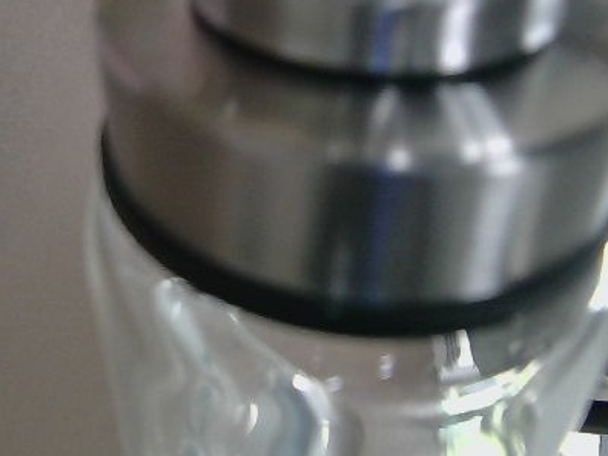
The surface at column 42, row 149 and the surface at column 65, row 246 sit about 1.8 inches from each other.
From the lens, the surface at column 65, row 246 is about 12.3 inches away.
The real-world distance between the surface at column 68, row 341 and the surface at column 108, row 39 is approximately 6.2 inches.
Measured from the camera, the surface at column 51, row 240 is 12.0 inches away.
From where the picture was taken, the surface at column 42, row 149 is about 11.7 inches away.
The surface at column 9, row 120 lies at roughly 11.1 inches from the camera.
